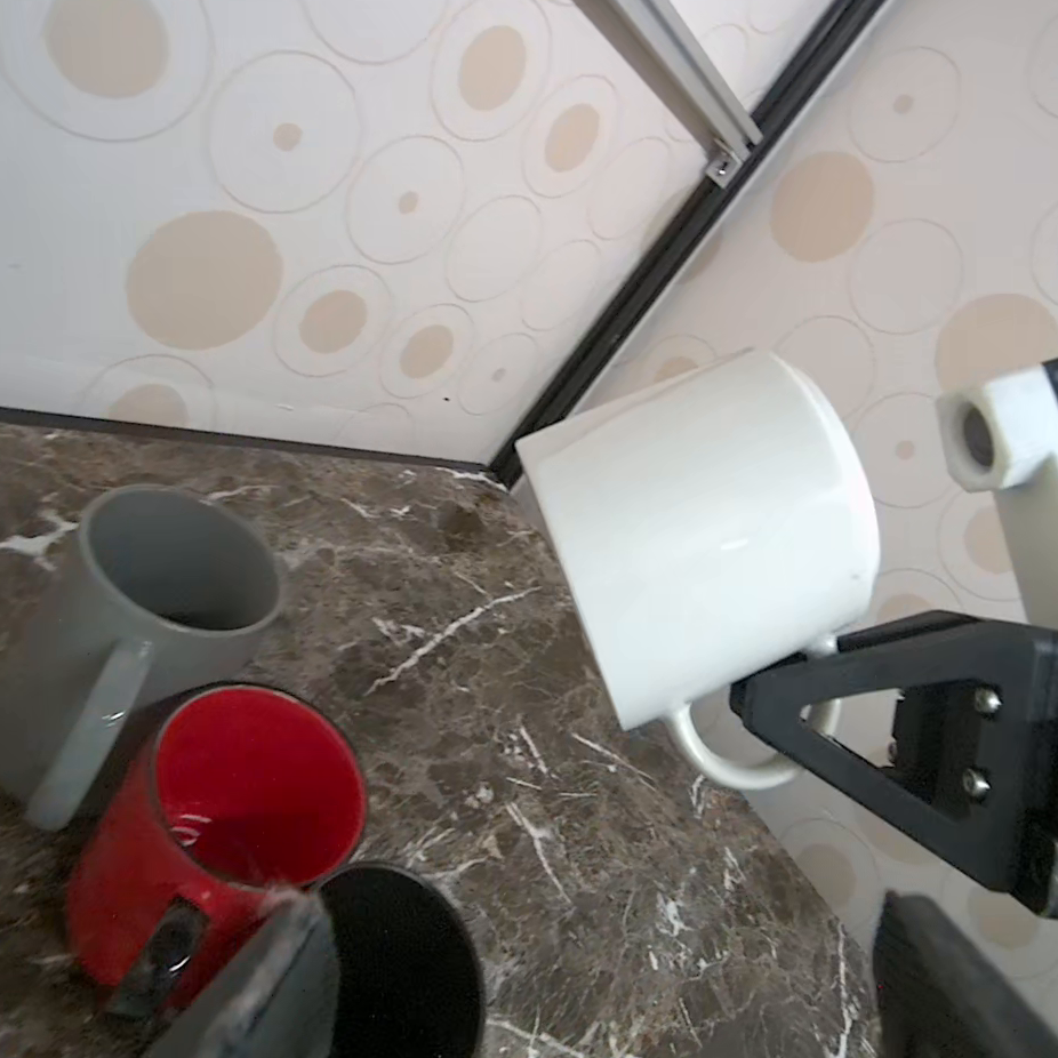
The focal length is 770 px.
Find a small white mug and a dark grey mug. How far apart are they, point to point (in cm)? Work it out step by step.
Small white mug: pixel (698, 487), depth: about 19.2 cm
Dark grey mug: pixel (81, 672), depth: about 28.5 cm
Offset in the image plane: about 22.6 cm
Depth offset = 28.5 - 19.2 = 9.3 cm
Straight-line distance = sqrt(offset in the image plane^2 + depth offset^2) = sqrt(22.6^2 + 9.3^2) = 24.4 cm
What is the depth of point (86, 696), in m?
0.29
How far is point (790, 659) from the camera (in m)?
0.22
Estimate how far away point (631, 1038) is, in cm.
43.9
